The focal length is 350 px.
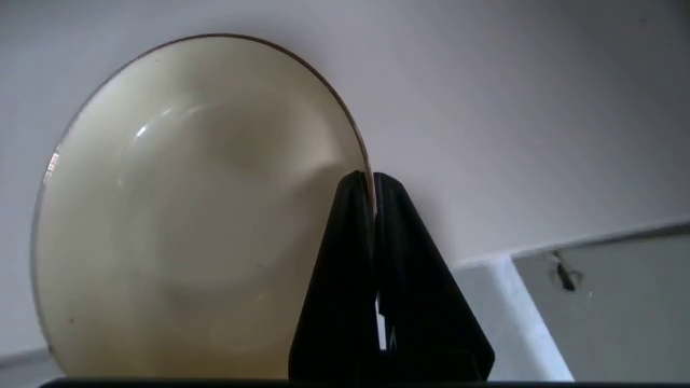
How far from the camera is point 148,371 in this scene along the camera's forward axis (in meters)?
0.142

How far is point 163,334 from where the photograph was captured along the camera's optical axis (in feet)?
0.498

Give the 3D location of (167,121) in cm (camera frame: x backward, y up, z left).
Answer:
(-15.9, 3.3, 8.1)

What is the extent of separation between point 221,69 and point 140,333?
118 millimetres

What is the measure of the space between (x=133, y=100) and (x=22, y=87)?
4.59 inches

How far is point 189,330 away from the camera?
15.3cm

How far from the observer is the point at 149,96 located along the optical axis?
0.500 ft

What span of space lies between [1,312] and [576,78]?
0.296 meters

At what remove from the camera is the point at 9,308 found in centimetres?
17.5

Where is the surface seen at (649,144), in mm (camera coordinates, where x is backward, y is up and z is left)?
(-141, 19, -123)

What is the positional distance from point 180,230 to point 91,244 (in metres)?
0.037

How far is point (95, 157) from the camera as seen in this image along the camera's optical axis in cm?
15.4

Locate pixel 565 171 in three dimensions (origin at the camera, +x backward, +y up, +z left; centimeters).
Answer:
(-14.7, 0.9, -9.2)

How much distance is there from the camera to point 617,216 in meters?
0.140

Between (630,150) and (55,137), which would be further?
(55,137)

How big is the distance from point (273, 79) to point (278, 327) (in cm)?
10.3

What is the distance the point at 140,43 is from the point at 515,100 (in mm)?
206

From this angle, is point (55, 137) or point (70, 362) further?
point (55, 137)

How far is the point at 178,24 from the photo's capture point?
0.664 ft

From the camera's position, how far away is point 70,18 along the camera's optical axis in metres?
0.214

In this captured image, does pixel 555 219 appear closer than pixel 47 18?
Yes
